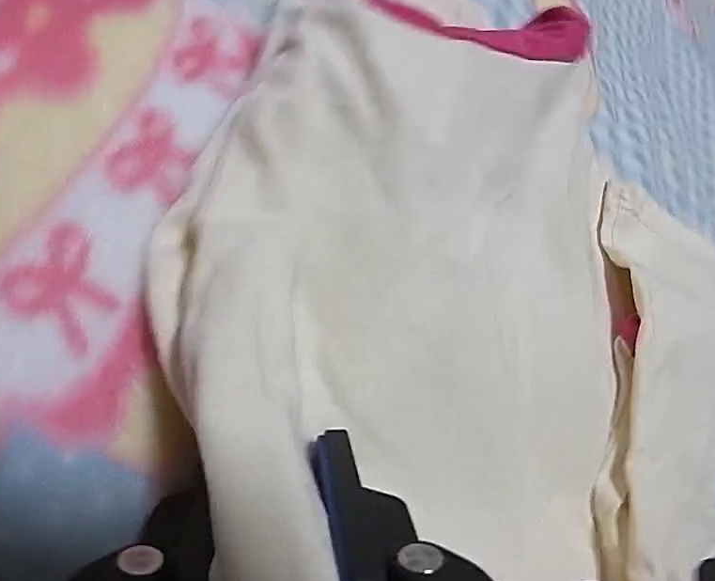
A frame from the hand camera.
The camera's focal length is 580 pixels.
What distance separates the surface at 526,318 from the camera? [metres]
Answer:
From the lens, the surface at 526,318 is about 0.183 m away.
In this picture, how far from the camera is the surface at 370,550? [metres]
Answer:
Seen from the camera, the surface at 370,550 lies at a depth of 0.081 m.
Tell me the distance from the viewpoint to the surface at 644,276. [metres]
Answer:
The range from the camera to the surface at 644,276 is 0.264 m.
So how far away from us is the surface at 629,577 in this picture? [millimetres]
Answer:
The surface at 629,577 lies at roughly 203 mm from the camera.
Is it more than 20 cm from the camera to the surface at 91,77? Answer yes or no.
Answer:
no
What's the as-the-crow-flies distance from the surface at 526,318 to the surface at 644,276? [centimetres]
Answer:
The distance separating the surface at 526,318 and the surface at 644,276 is roughly 12.1 cm.
